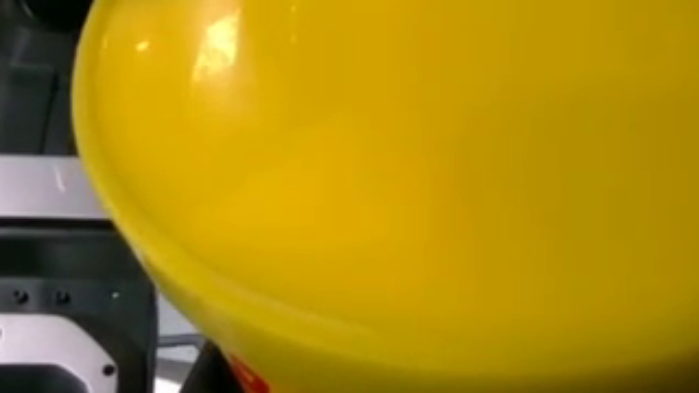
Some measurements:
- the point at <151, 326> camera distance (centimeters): 50.2
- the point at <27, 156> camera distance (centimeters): 53.8
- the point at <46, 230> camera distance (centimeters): 50.6
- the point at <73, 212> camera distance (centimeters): 50.7
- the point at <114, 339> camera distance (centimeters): 49.3
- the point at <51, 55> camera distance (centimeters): 58.9
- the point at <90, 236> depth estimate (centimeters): 50.6
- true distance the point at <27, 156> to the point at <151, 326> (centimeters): 16.1
